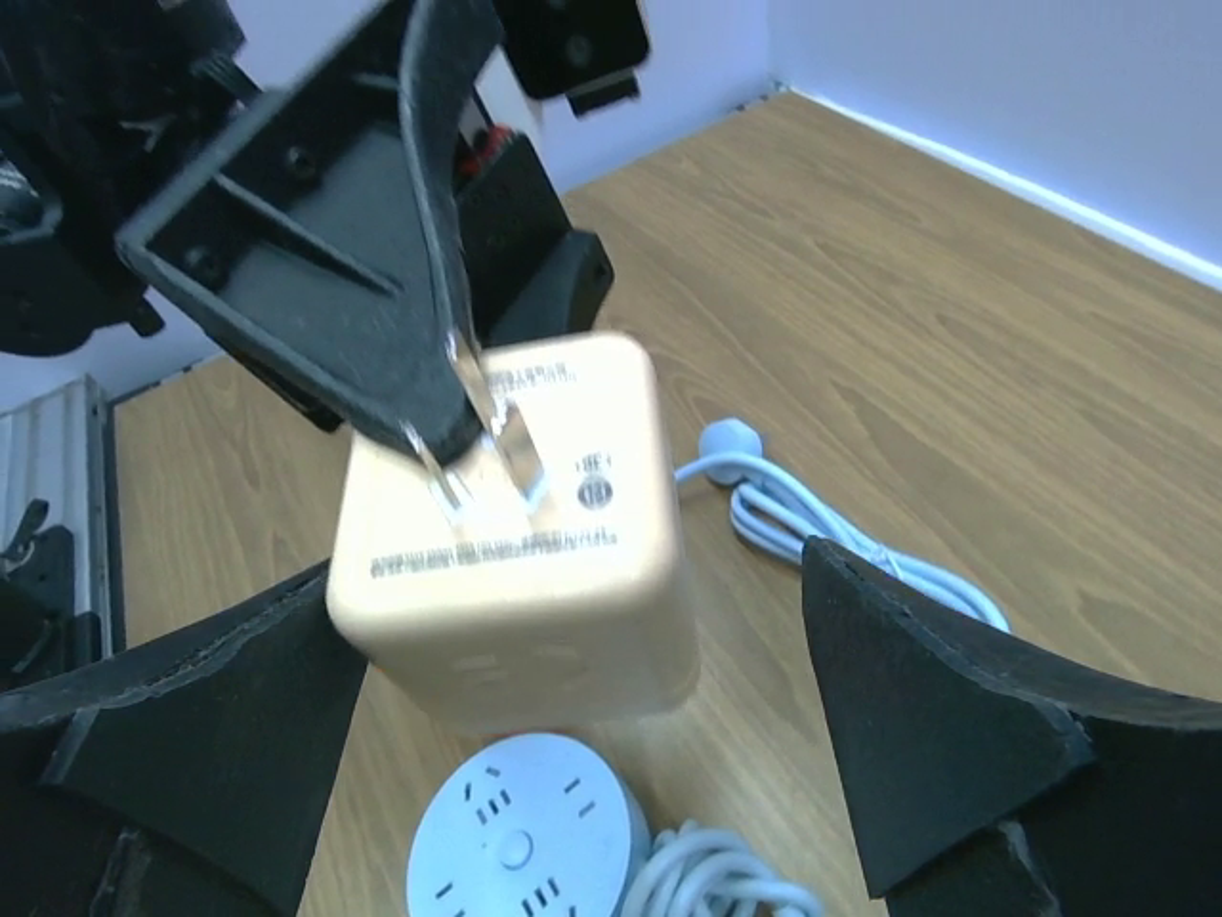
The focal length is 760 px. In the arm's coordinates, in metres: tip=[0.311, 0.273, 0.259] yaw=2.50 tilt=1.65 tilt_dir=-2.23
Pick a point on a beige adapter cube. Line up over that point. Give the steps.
Beige adapter cube: pixel (516, 612)
Where the gripper would land: (588, 561)
Gap right in the image ≈ -0.005 m
Gap up in the image ≈ -0.026 m
Image right, in the arm's axes = (cos(yaw), sin(yaw)) = (cos(2.50), sin(2.50)) = (-0.801, 0.598)
Image up, in the arm's axes = (-sin(yaw), cos(yaw)) = (-0.598, -0.801)
Move = gap right × image right + gap up × image up = -0.005 × (-0.801, 0.598) + (-0.026) × (-0.598, -0.801) = (0.020, 0.018) m
New position = tip + move = (0.311, 0.273) + (0.020, 0.018) = (0.331, 0.291) m
Length of the move = √(0.020² + 0.018²) = 0.027 m
Lined up already (within 0.02 m)? 0.027 ≥ 0.02, so no
